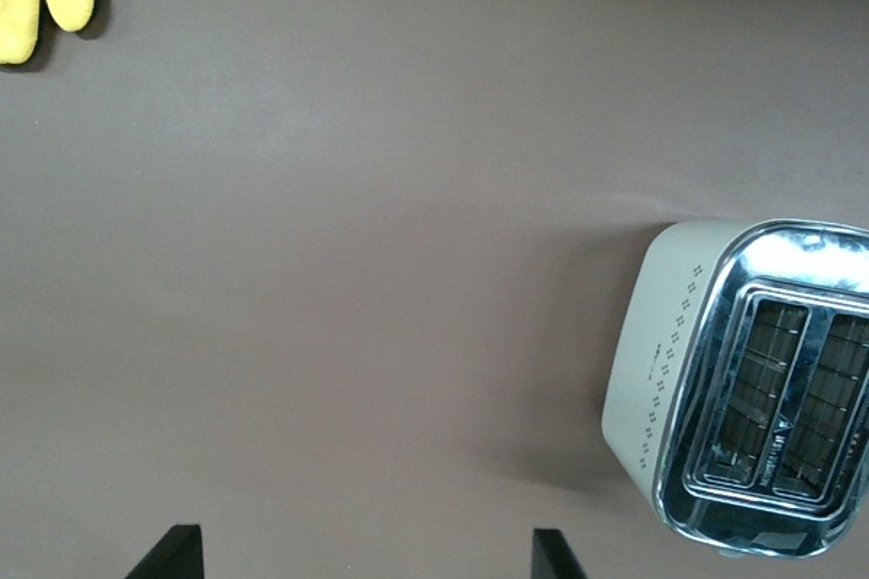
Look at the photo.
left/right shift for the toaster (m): right by 0.265
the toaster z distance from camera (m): 0.430
